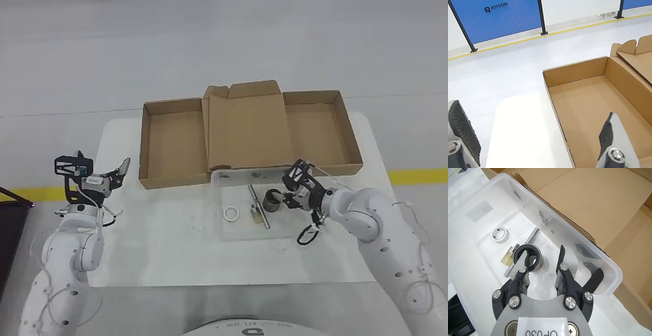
Depth estimate for the tabletop @ (521,139), please. Answer in feet. Leave out the unit. Answer: 1.1
Is pixel (591,115) more in the foreground than pixel (539,42)? Return a boolean. Answer: True
Is pixel (460,83) or is pixel (548,44) the farther one from the camera? Answer: pixel (548,44)
Could you estimate how far pixel (514,18) is from the camera? Answer in feet. Leave out the unit. Answer: 8.9
Where along the depth axis is pixel (540,78), counting from the camera? Answer in feet. Leave out the unit. Answer: 5.9
Is pixel (524,70) less than 10 feet from the camera? Return a boolean. Answer: True
